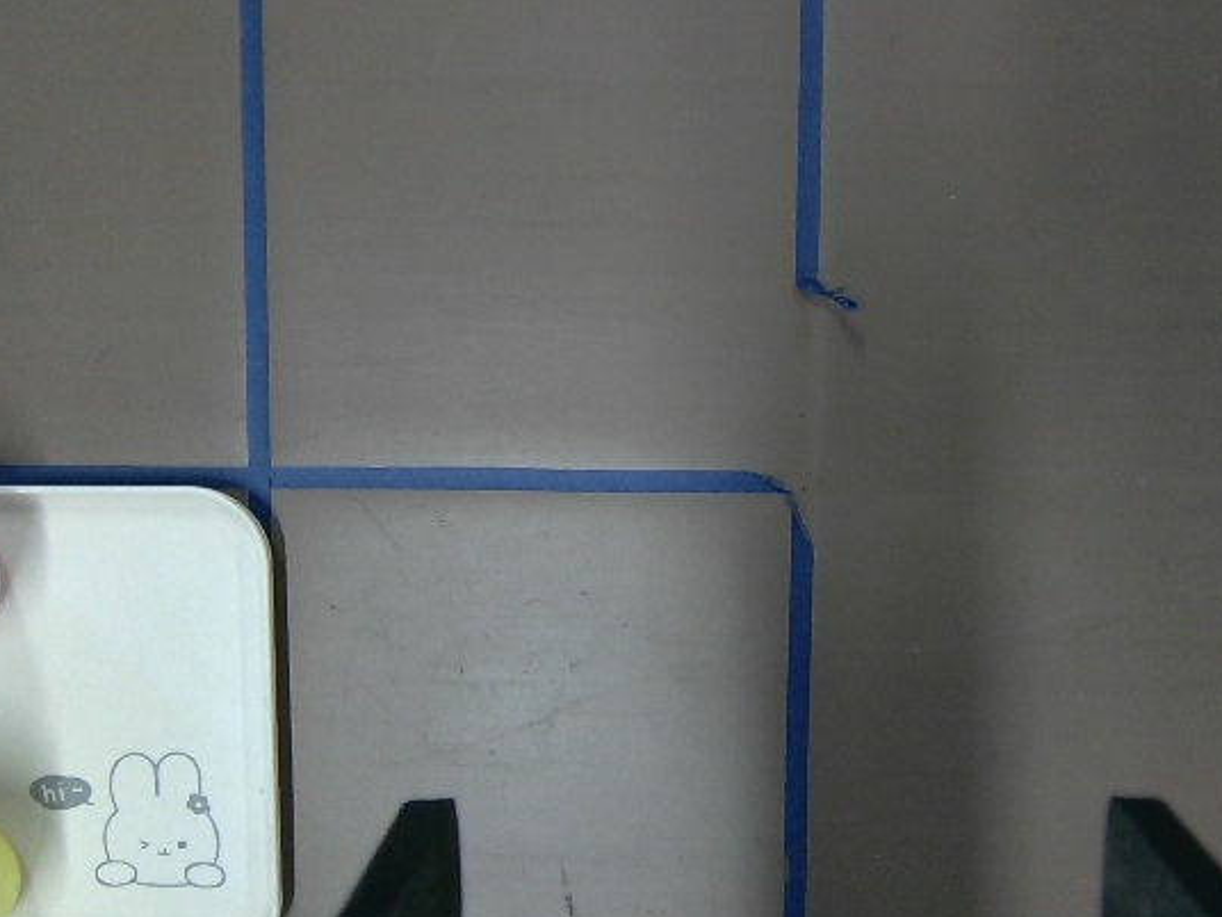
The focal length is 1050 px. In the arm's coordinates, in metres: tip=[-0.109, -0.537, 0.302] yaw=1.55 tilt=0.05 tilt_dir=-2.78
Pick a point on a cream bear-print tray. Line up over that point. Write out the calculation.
Cream bear-print tray: pixel (124, 653)
Spot straight below the gripper: (751, 525)
Error right in the picture ~ -0.282 m
Error up in the picture ~ -0.056 m
Picture right, in the arm's axes = (cos(yaw), sin(yaw)) = (cos(1.55), sin(1.55)) = (0.021, 1.000)
Picture up, in the arm's axes = (-sin(yaw), cos(yaw)) = (-1.000, 0.021)
Move = error right * picture right + error up * picture up = -0.282 * (0.021, 1.000) + (-0.056) * (-1.000, 0.021) = (0.050, -0.283) m
New position = tip + move = (-0.109, -0.537) + (0.050, -0.283) = (-0.059, -0.820) m
Length of the move = sqrt(0.050**2 + (-0.283)**2) = 0.287 m
Lined up to begin with (within 0.02 m)? 0.287 >= 0.02, so no
